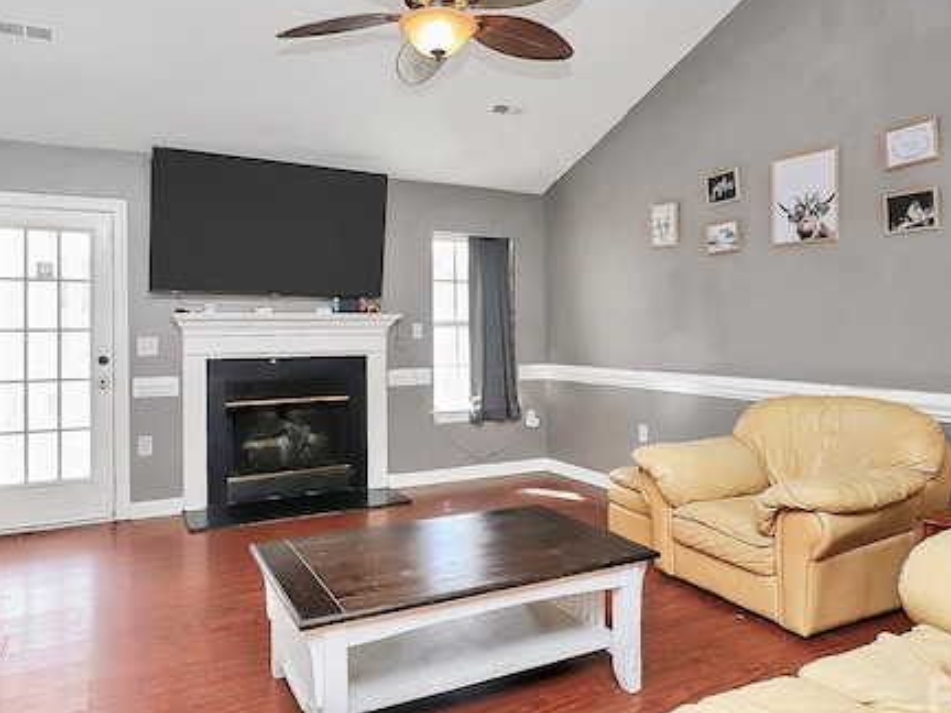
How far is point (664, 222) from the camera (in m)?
4.750
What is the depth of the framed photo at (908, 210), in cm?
331.8
